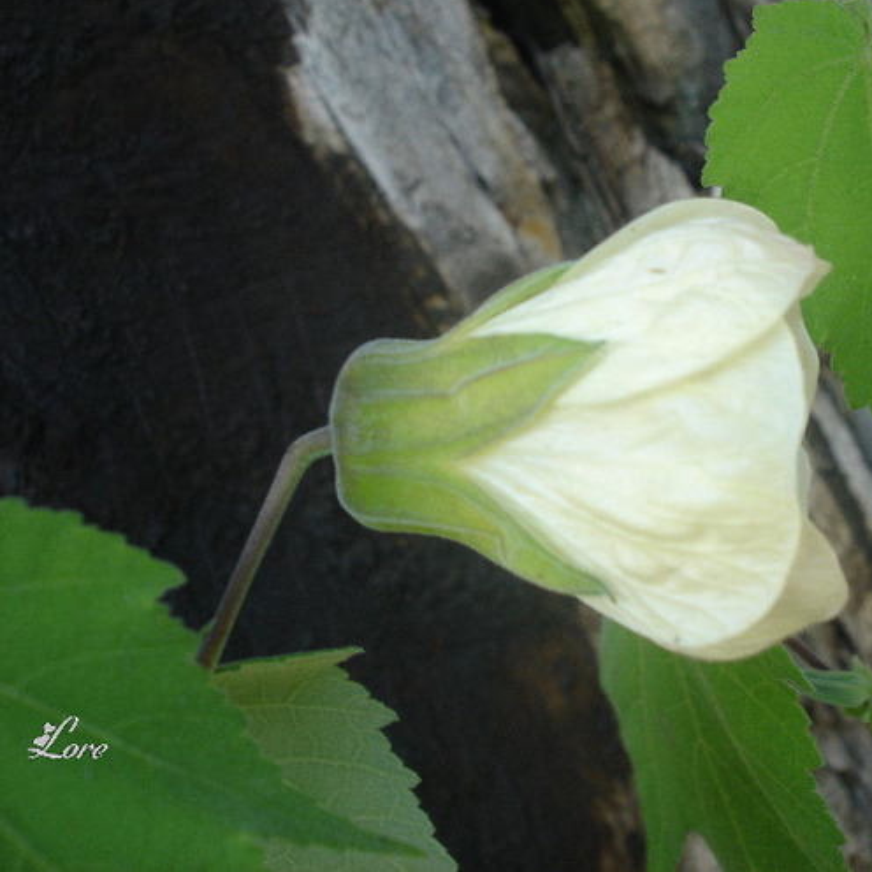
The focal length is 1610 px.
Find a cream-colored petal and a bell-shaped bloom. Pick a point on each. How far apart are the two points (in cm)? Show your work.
Cream-colored petal: pixel (679, 496), depth ≈ 13.8 cm
Bell-shaped bloom: pixel (619, 431), depth ≈ 14.1 cm
Difference across the image ≈ 0.8 cm
Depth difference = 14.1 - 13.8 = 0.3 cm
Straight-line distance = sqrt(difference across the image^2 + depth difference^2) = sqrt(0.8^2 + 0.3^2) = 0.9 cm
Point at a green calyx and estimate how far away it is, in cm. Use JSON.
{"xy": [445, 428], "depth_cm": 15.2}
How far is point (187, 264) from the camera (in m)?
0.222
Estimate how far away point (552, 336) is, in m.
0.146
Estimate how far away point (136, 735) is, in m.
0.124
